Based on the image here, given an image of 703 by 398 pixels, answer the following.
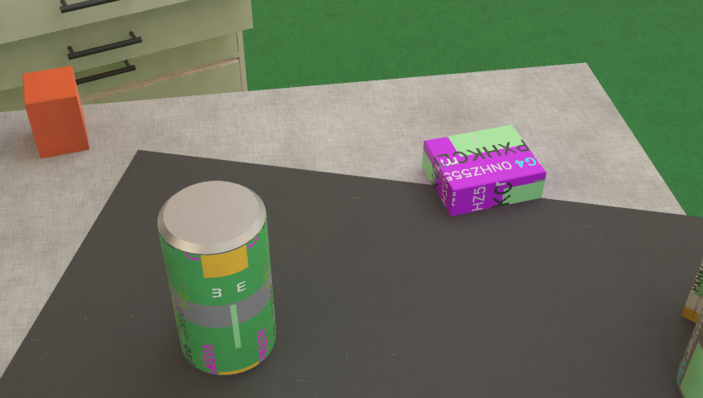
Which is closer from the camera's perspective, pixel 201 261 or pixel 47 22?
pixel 201 261

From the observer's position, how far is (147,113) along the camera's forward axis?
82.4 centimetres

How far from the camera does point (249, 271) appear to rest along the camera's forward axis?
53.6 cm

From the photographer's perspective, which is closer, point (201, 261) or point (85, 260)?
point (201, 261)

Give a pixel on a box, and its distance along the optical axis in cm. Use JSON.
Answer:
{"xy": [482, 170], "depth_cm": 71.3}

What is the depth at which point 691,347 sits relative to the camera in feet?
1.825

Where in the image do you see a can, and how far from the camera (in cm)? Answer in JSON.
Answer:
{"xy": [219, 275], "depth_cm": 52.5}

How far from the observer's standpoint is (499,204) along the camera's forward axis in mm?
720

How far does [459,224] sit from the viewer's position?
2.318ft

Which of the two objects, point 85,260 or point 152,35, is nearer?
point 85,260

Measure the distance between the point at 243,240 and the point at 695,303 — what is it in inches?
12.81

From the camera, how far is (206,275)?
525 millimetres

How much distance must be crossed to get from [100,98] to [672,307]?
1373mm

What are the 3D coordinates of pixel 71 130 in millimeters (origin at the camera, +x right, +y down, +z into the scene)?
(-243, -59, 762)

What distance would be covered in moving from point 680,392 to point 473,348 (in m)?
0.137

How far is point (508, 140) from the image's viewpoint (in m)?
0.743

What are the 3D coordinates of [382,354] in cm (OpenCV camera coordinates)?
(2.1, 10.7, 60.6)

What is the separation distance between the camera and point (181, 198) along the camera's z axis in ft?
1.784

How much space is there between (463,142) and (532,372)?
0.730ft
